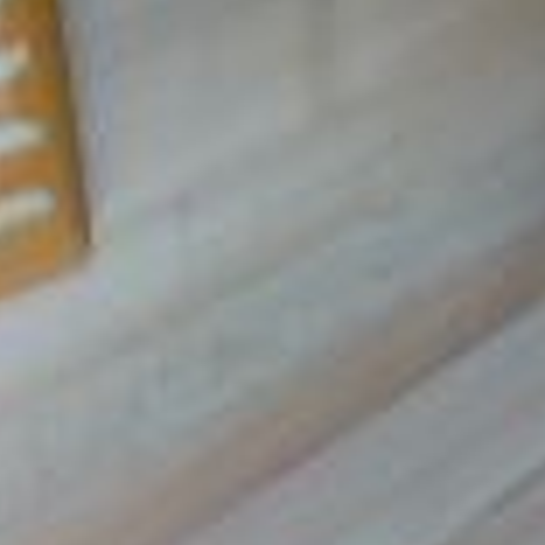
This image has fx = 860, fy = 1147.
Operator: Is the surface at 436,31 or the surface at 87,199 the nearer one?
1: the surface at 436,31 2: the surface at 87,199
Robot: 2
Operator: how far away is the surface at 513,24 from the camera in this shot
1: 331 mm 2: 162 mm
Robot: 1
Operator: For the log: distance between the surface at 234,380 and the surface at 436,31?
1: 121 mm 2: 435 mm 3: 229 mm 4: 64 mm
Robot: 1
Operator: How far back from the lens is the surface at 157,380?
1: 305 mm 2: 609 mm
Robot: 1
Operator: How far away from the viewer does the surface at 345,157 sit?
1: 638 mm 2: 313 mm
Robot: 2
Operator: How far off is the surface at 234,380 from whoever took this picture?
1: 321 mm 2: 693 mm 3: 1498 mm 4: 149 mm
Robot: 1
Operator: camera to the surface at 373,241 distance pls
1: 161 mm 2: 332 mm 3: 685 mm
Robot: 2
